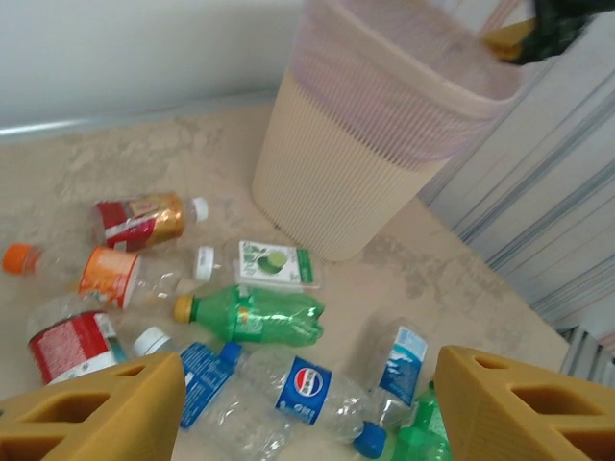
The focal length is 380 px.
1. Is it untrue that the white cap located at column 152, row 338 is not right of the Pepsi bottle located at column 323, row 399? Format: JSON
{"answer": "no"}
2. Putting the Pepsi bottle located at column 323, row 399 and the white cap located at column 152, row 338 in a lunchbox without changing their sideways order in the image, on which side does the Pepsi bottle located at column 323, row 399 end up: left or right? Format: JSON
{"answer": "right"}
